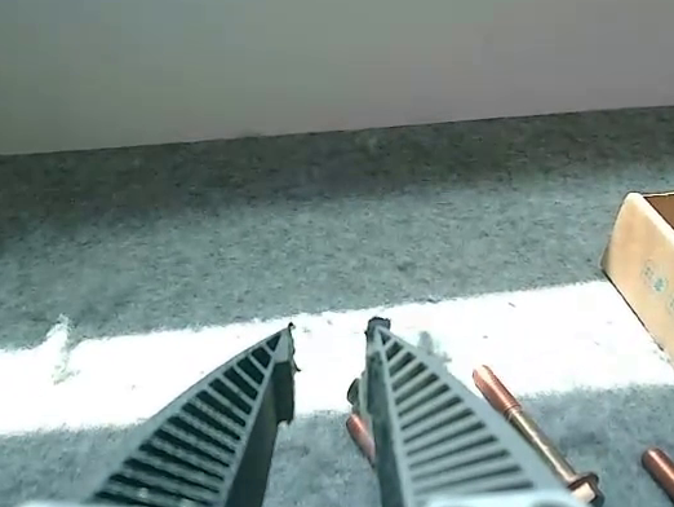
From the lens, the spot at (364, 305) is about 31.2cm away.
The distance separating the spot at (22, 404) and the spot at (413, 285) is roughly 20.1cm.
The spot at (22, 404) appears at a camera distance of 25.9cm.
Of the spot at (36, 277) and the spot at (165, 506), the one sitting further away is the spot at (36, 277).
